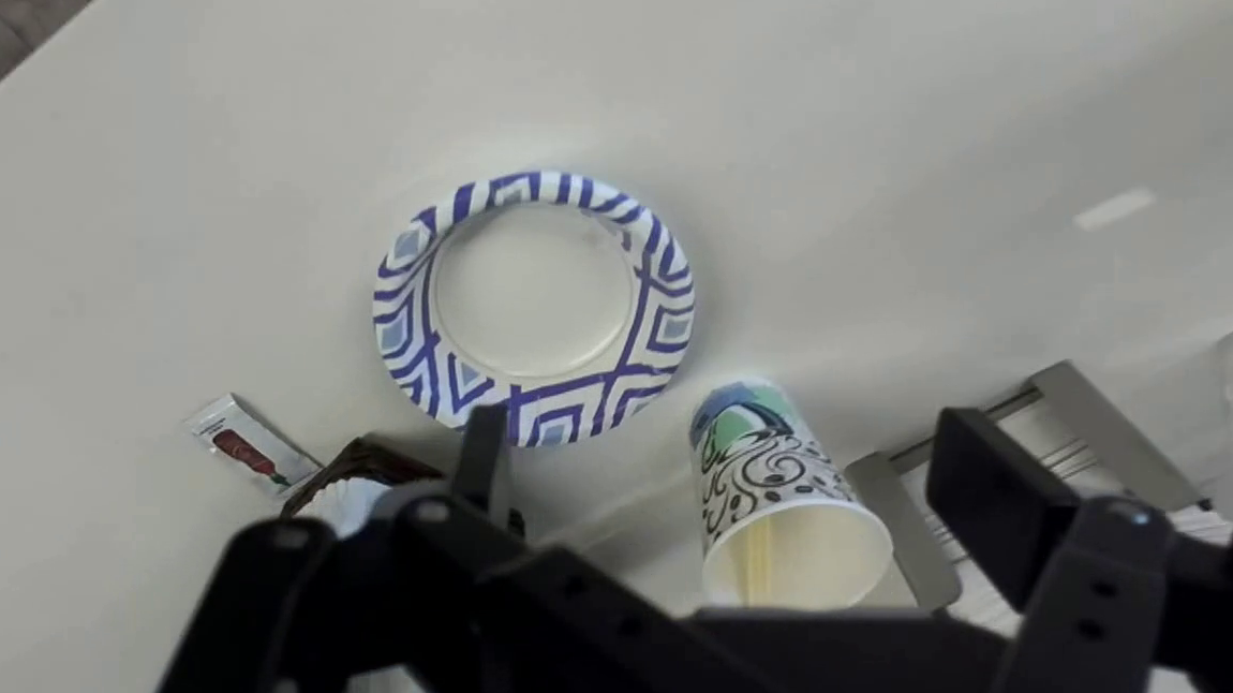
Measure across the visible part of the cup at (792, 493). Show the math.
Physical size ≈ 7.1 cm
Edge pixels: (700, 502), (854, 488)
Size in pixels = √((854 − 700)² + (502 − 488)²) = 155 px
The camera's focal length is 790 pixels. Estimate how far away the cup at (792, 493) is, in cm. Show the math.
Depth = focal length × physical size ÷ size in pixels = 790 × 7.1 ÷ 155 = 36.2 cm
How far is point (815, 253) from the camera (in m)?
0.398
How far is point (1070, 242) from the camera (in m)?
0.404
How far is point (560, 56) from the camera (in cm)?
33.3
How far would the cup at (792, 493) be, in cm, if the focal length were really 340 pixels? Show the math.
Depth = focal length × physical size ÷ size in pixels = 340 × 7.1 ÷ 155 = 15.6 cm
